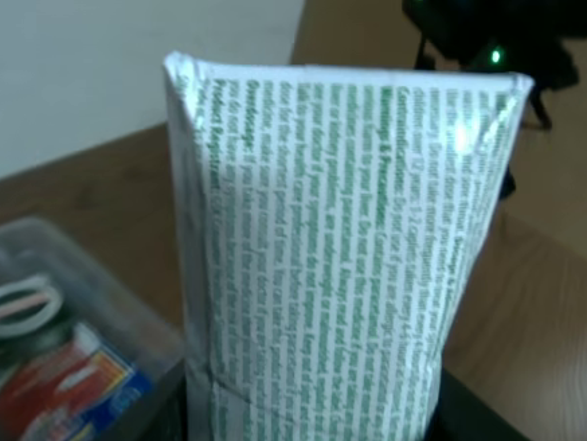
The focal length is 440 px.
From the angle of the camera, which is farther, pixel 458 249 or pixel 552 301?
pixel 552 301

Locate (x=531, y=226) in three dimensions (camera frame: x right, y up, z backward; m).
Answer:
(0.442, -0.011, -0.803)

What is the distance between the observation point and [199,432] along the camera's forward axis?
2.85 inches

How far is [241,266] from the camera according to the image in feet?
0.209

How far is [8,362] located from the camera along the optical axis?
31.5 cm

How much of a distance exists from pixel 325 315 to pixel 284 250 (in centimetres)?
1.1

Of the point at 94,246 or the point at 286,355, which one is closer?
the point at 286,355

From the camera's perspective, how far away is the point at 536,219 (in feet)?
2.614

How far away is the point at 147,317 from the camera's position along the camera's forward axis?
13.73 inches

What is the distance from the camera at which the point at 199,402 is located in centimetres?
7.1

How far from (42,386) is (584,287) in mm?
769

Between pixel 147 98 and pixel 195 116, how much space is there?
0.664 m

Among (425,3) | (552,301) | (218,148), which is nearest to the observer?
(218,148)

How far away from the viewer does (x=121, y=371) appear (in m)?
0.372

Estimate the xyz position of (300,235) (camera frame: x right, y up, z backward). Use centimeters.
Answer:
(0.1, -0.2, -6.3)

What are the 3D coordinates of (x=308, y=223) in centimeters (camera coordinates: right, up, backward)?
(0.2, 0.0, -6.2)

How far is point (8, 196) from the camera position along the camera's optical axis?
1.723 ft

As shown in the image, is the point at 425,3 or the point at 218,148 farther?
the point at 425,3

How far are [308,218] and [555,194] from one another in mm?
836

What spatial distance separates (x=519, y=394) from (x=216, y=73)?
571mm

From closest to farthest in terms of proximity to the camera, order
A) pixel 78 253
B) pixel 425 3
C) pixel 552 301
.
pixel 425 3 → pixel 78 253 → pixel 552 301

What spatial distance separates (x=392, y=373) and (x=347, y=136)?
1.42 inches

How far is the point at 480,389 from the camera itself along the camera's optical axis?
0.498m
